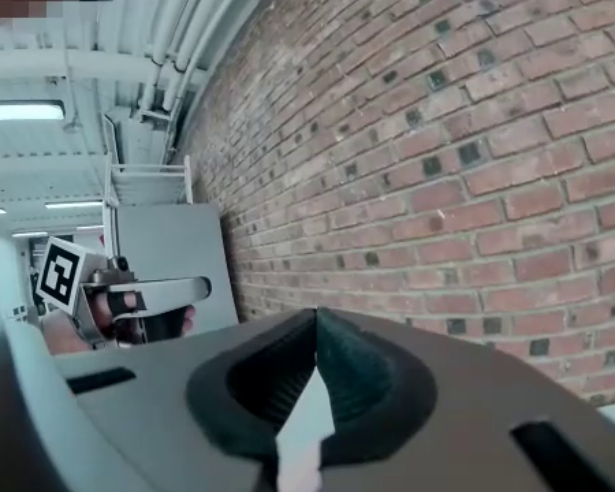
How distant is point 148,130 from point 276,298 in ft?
6.834

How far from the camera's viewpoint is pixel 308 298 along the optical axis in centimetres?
73.2

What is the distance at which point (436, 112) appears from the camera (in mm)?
325

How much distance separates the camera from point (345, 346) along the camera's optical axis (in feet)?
0.294

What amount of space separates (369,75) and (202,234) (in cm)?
97.0

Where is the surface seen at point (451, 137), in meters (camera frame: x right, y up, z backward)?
(0.290, 0.208, -0.320)

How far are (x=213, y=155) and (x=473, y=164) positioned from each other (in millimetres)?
1338

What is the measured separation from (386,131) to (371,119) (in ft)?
0.182

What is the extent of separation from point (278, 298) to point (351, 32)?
3.245ft

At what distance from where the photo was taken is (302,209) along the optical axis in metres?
0.671

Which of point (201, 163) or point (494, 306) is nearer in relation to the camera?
point (494, 306)

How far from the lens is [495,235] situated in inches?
12.09

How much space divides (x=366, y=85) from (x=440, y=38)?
0.213 meters

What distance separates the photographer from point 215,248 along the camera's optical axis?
1.014 meters

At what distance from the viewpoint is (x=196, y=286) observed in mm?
216

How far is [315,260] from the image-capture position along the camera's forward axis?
0.670 meters

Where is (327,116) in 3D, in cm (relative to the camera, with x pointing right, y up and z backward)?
(5.7, 37.5, -52.3)

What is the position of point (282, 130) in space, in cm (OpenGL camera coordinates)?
(-9.7, 41.9, -67.4)

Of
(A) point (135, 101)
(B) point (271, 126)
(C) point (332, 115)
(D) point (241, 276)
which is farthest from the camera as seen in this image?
(A) point (135, 101)

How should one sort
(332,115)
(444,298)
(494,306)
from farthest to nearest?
(332,115) > (444,298) > (494,306)

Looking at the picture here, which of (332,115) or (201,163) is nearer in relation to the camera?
(332,115)

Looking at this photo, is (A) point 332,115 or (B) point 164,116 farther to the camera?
(B) point 164,116

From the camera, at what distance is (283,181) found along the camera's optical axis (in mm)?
716
